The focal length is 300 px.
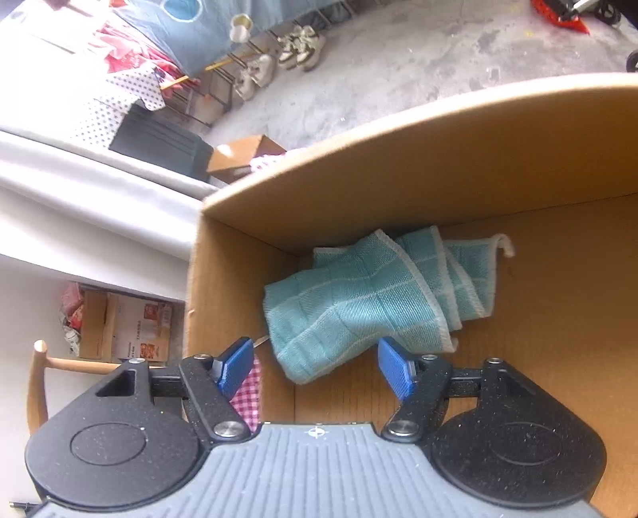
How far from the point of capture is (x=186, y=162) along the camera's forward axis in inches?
46.58

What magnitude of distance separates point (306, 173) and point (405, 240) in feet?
0.281

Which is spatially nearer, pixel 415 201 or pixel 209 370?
pixel 209 370

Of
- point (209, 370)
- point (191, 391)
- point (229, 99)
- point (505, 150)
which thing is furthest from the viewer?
point (229, 99)

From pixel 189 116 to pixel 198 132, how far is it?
0.122 metres

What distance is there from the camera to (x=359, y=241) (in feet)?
0.713

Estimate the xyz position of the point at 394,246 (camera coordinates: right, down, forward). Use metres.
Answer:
(0.052, -0.017, 0.197)

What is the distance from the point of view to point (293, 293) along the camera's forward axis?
210 mm

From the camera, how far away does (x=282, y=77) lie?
1.228m

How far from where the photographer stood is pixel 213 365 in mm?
96

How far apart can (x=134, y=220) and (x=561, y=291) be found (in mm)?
1037

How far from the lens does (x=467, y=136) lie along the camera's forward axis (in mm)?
116

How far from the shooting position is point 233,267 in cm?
21.8

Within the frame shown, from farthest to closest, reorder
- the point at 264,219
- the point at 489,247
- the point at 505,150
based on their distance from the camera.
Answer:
the point at 264,219 → the point at 489,247 → the point at 505,150

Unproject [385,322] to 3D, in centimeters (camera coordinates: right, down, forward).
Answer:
(4.0, 3.0, 17.1)

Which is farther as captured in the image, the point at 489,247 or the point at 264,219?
the point at 264,219

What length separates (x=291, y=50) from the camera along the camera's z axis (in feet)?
3.752

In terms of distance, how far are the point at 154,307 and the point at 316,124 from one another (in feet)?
3.422

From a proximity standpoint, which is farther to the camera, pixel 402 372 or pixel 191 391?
pixel 402 372

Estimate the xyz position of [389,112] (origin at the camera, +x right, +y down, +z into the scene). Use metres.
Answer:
(0.228, -0.505, 0.827)

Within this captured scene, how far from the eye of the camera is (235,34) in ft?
3.718

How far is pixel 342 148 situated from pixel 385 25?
1304 millimetres

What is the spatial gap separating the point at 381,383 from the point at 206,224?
0.559ft
